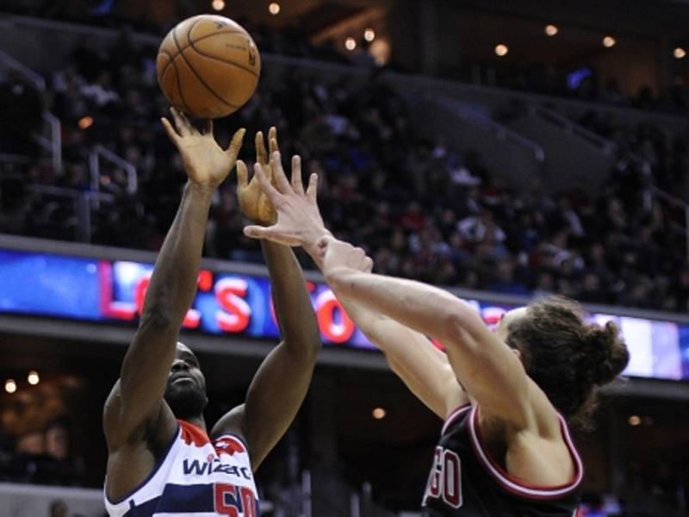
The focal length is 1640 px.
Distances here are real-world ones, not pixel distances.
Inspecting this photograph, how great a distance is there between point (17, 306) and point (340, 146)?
24.1 ft

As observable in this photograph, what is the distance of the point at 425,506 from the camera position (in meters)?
4.12

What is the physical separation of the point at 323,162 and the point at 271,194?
56.5 feet

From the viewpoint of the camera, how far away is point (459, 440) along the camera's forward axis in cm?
409

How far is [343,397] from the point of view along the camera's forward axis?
22859 mm

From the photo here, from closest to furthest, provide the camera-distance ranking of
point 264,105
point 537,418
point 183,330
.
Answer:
point 537,418 < point 183,330 < point 264,105

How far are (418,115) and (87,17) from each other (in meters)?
5.67

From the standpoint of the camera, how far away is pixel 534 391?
397cm

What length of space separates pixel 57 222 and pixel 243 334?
2.39 metres

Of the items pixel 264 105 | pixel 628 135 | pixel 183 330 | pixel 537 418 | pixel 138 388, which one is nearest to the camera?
pixel 537 418

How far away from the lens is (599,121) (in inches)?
1099

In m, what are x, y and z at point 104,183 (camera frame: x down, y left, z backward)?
(-0.80, 2.56, -17.55)

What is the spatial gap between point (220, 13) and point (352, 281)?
2463cm

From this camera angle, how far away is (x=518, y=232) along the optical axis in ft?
70.9

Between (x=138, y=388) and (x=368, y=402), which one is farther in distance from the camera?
(x=368, y=402)

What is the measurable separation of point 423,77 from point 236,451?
74.4ft

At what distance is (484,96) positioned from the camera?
28.0m

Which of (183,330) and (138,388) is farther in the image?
(183,330)

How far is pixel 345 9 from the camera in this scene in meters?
29.4

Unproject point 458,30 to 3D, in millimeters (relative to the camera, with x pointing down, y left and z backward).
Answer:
(-4190, -2099, -30250)

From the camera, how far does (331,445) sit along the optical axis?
2103 centimetres

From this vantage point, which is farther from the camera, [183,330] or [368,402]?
[368,402]

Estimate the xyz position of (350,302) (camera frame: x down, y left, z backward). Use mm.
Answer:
(125, -18, -4629)
